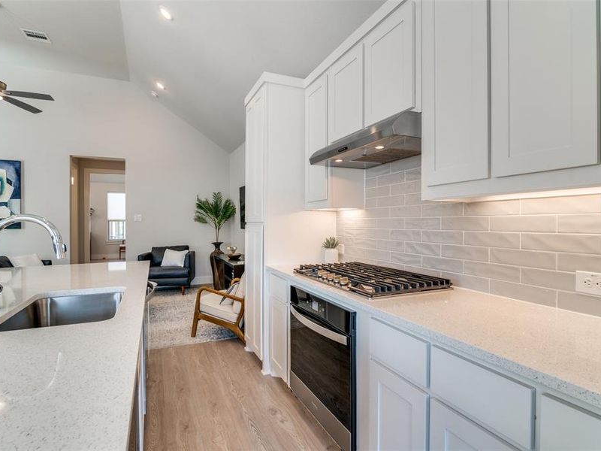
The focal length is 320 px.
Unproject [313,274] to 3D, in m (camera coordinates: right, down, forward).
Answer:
(0.09, 0.32, 2.07)

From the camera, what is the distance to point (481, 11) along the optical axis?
4.05 feet

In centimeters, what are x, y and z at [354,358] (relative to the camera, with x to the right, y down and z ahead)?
(27, 66, 155)

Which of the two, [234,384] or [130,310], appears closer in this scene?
[130,310]

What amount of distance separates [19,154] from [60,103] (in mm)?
1093

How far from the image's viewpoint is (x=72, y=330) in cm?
107

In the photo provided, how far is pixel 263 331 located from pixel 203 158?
15.8ft

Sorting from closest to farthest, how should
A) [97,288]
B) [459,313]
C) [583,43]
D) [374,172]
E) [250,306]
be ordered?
[583,43] < [459,313] < [97,288] < [374,172] < [250,306]

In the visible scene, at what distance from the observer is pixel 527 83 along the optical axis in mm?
1081

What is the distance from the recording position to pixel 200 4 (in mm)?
2994

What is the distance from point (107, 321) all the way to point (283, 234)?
1.67 m

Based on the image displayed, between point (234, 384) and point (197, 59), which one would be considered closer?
point (234, 384)

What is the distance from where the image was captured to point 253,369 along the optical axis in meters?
2.80

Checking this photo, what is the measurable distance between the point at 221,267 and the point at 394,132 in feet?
15.0

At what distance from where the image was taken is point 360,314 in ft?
4.96

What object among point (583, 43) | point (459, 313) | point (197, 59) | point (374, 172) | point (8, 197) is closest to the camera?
point (583, 43)

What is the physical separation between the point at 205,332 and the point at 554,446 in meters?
3.47

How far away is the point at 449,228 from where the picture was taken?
69.3 inches

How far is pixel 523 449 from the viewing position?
32.7 inches

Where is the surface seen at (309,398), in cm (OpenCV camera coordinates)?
(6, 109, 198)

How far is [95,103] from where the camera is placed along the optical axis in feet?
19.0

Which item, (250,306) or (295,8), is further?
(250,306)

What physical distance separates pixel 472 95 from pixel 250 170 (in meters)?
2.17
